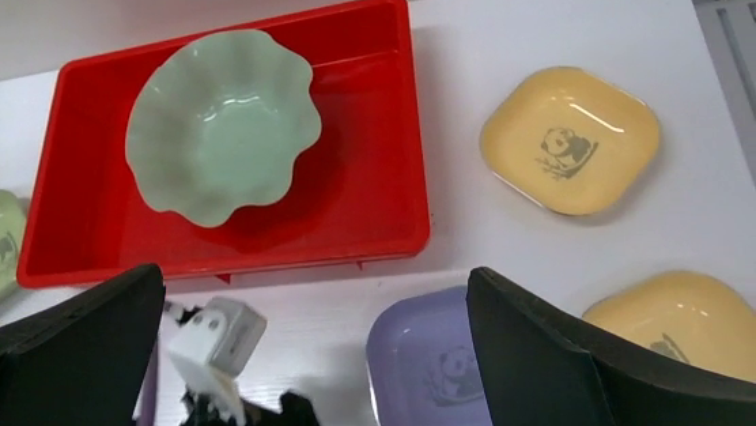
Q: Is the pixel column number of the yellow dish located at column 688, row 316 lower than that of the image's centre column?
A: no
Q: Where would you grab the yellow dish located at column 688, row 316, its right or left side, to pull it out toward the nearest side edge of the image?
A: right
